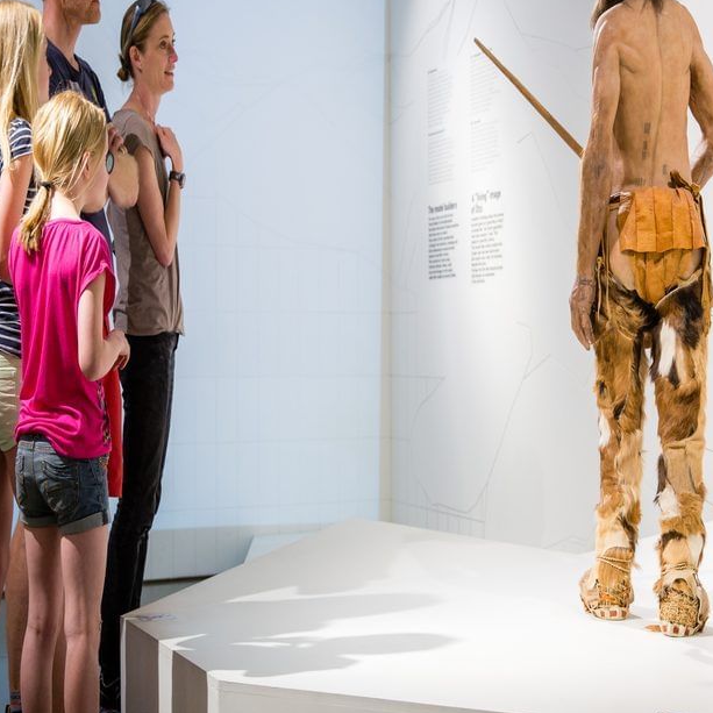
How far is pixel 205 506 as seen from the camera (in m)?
5.73

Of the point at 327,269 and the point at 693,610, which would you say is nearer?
the point at 693,610

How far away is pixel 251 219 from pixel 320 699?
3804 mm

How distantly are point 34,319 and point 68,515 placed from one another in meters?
0.41

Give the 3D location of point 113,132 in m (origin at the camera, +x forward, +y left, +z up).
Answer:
(2.92, 0.62, 0.57)

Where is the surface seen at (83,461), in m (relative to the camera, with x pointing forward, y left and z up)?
(2.39, 0.57, -0.22)

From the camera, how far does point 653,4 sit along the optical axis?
2.76 meters

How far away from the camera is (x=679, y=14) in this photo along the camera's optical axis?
2.78m

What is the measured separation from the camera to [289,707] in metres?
2.35

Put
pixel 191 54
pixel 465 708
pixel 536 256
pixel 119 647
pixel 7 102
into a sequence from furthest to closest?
1. pixel 191 54
2. pixel 536 256
3. pixel 119 647
4. pixel 7 102
5. pixel 465 708

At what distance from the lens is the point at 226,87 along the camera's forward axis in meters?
5.77

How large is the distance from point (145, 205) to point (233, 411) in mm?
2673

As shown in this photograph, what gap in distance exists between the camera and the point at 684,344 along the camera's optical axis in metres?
2.74

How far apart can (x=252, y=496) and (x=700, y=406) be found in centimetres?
343

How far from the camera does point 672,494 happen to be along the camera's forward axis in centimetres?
274

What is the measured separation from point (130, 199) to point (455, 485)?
2826 mm

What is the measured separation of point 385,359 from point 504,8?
1.98 metres

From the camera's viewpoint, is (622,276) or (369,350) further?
(369,350)

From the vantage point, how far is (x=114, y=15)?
5.59m

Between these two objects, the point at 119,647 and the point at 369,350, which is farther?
the point at 369,350

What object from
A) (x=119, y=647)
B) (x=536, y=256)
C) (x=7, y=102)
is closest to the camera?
(x=7, y=102)

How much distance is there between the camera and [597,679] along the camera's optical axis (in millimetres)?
2357

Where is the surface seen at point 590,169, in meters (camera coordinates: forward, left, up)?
(2.77, -0.57, 0.45)
